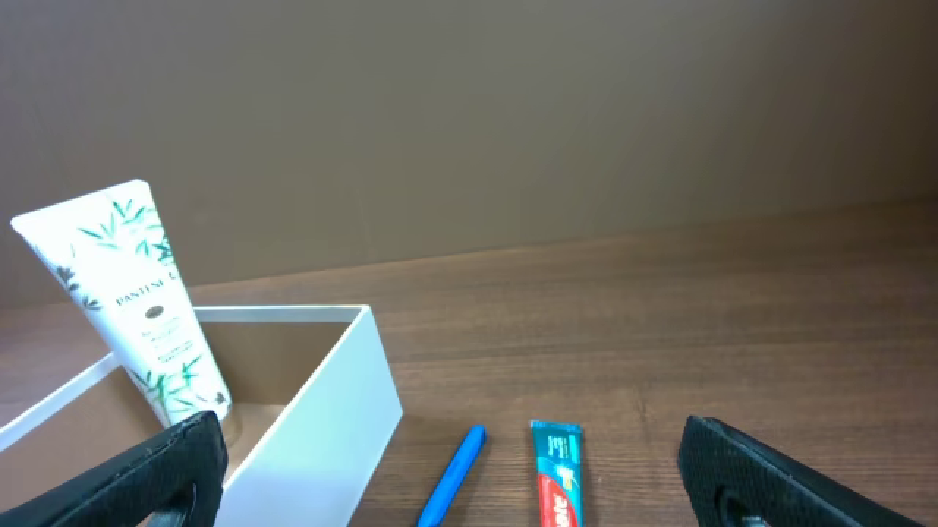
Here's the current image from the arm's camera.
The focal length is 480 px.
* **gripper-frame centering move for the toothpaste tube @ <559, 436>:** right by 2.4 in, down by 6.6 in
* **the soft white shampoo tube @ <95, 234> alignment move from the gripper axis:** left by 9.2 in, down by 1.4 in
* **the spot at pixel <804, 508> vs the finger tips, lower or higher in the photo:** lower
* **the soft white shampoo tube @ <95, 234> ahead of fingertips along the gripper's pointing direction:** 8.0 in
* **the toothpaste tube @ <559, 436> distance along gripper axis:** 6.6 in
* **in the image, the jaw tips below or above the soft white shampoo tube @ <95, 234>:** below
